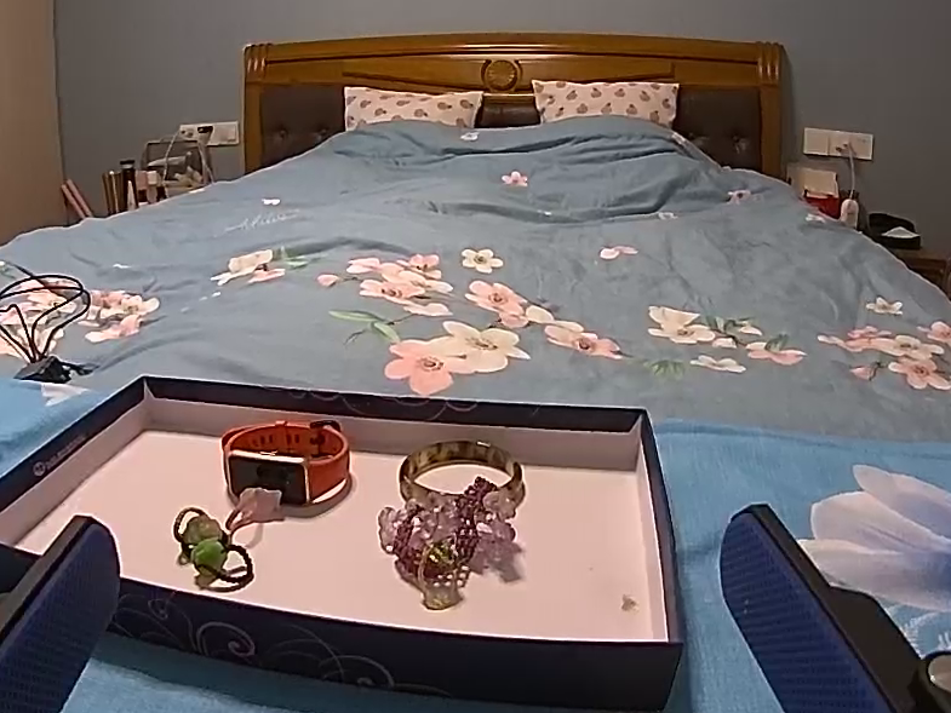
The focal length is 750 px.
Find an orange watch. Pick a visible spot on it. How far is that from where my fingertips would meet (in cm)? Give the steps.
Where the fingertips would meet: at (422, 520), depth ≈ 12.9 cm
Orange watch: at (314, 463), depth ≈ 34.9 cm
Forward = object depth - fingertip depth = 34.9 - 12.9 = 22.0 cm
Right of the fingertips ≈ -5.0 cm
Down from the fingertips ≈ 3.4 cm
Total distance = √(forward² + right² + down²) = √(22.0² + (-5.0)² + 3.4²) = 22.8 cm
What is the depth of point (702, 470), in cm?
36.2
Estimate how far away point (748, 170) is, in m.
2.104
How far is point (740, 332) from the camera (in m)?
0.866
